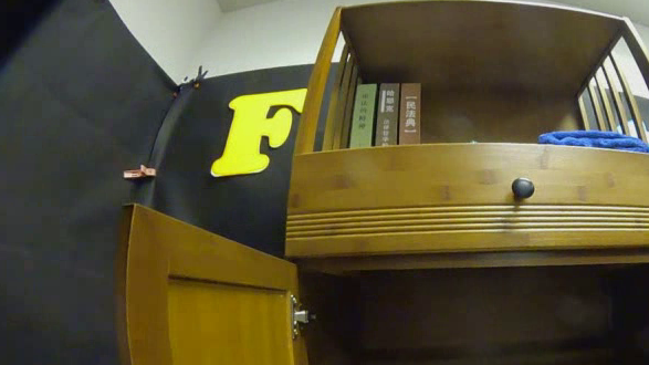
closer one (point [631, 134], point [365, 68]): point [631, 134]
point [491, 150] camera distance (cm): 40.5
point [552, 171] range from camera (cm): 36.4
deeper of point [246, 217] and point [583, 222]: point [246, 217]
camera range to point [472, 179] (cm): 39.3
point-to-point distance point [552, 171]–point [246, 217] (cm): 76.9
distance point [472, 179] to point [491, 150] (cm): 5.3
